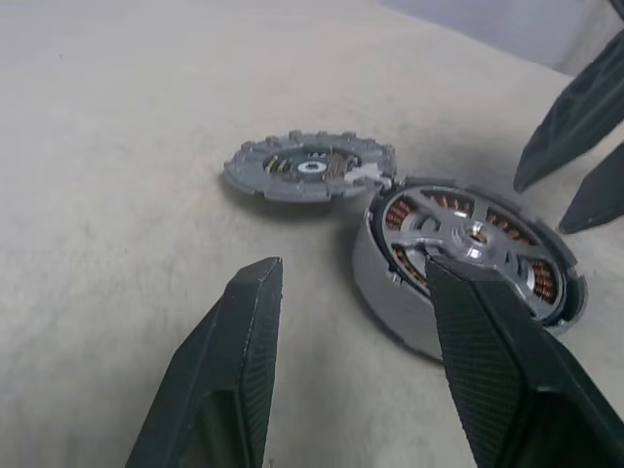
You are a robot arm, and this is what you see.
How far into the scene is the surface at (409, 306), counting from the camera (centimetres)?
About 13.2 cm

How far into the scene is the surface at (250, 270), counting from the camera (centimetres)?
About 9.9 cm

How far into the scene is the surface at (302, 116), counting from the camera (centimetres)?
About 25.5 cm

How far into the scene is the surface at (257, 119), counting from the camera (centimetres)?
About 24.1 cm

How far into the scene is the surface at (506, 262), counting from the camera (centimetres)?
About 15.4 cm

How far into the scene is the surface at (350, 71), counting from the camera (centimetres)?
About 32.9 cm

